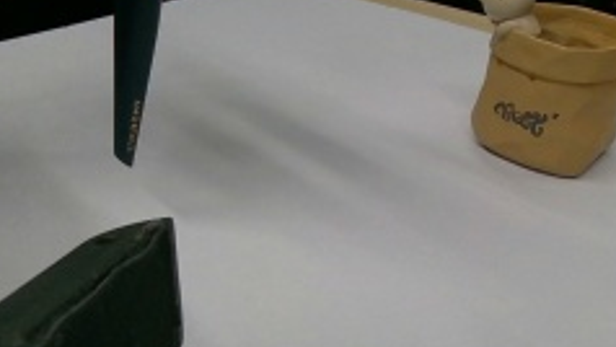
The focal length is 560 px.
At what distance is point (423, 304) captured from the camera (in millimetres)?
234

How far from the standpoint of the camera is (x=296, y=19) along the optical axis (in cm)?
56.7

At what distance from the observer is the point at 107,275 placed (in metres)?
0.065

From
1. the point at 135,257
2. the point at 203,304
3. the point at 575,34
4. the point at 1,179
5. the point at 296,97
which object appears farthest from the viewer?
the point at 296,97

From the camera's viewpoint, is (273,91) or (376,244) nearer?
(376,244)

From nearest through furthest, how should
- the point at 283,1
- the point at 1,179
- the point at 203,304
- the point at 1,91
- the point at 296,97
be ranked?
the point at 203,304
the point at 1,179
the point at 296,97
the point at 1,91
the point at 283,1

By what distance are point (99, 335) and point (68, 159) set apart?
0.330 m

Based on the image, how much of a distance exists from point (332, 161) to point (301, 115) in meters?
0.066

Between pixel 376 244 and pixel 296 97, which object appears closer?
pixel 376 244

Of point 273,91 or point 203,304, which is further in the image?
point 273,91

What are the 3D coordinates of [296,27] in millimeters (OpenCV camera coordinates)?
(-9, -139, 548)

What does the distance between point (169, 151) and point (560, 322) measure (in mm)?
252

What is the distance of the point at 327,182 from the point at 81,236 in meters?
0.128

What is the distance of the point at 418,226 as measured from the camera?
0.278 meters

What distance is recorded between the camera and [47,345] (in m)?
0.057

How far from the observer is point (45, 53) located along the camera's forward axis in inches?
21.00

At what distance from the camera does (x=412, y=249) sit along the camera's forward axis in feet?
0.866

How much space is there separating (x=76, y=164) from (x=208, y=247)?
0.127 m

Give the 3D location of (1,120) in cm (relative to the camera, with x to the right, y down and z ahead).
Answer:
(-20.8, -3.6, 42.5)

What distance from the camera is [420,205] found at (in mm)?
292

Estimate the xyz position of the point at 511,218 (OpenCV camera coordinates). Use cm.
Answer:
(10.4, 2.3, 27.5)

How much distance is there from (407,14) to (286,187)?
12.29 inches

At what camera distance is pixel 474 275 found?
244 mm
